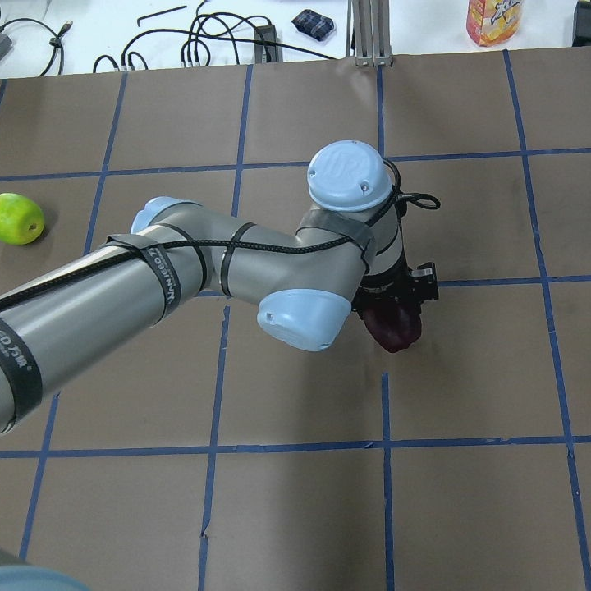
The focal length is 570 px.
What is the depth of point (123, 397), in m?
0.832
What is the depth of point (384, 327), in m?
0.761
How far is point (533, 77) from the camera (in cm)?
103.8
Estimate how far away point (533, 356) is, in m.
0.826
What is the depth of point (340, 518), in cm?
74.7
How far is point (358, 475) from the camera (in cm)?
77.0
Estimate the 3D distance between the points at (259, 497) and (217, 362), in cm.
20.5
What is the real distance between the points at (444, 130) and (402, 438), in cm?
53.5
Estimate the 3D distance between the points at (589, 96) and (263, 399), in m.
0.763
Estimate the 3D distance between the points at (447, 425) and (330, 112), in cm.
59.1
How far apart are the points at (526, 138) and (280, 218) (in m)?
0.443
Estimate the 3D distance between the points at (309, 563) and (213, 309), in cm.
39.1
